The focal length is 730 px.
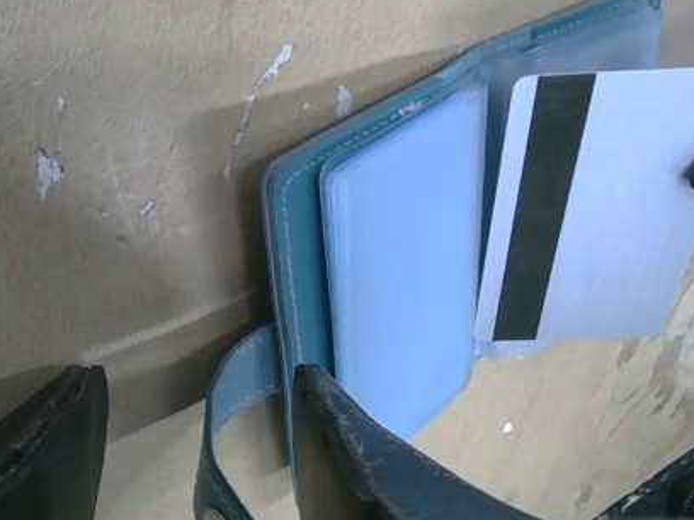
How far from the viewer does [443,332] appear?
0.20 meters

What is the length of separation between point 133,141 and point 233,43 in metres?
0.03

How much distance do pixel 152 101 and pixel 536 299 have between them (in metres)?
0.13

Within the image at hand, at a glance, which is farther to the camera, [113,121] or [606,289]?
[606,289]

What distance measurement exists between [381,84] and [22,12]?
0.09 m

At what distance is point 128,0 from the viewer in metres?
0.12

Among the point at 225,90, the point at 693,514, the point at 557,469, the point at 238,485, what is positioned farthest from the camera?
the point at 693,514

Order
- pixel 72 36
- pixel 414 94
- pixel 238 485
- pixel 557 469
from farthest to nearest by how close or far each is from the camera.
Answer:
pixel 557 469, pixel 238 485, pixel 414 94, pixel 72 36

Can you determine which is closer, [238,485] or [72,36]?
[72,36]

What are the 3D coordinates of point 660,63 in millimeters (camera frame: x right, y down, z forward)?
(102, -65, 258)

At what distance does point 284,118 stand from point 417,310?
0.06m

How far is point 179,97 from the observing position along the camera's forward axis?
139 mm

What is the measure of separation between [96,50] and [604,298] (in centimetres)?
15.7

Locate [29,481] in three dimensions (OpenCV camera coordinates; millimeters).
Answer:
(-38, 27, 83)

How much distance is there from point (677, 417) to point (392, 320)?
291mm

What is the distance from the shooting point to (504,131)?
19.0 centimetres

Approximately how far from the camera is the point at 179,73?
13.7 cm

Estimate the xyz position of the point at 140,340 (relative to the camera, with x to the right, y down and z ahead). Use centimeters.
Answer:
(-4.5, 1.7, 15.4)

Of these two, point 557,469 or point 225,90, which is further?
point 557,469

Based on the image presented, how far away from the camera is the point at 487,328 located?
0.728ft

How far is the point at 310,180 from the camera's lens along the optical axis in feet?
0.49

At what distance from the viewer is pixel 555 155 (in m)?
0.19

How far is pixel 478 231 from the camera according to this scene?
20.1 cm
